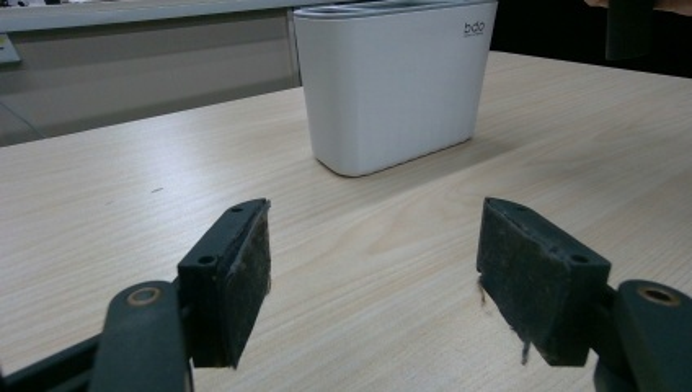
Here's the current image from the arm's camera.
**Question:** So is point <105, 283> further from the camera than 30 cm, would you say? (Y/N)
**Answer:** N.

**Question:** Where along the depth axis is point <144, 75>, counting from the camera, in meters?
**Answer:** 1.28 m.

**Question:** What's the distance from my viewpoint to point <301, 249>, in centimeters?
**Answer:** 20 cm.

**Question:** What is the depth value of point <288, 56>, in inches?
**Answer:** 60 in.

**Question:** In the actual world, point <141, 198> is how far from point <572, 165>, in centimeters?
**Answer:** 33 cm.

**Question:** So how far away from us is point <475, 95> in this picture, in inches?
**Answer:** 11 in.

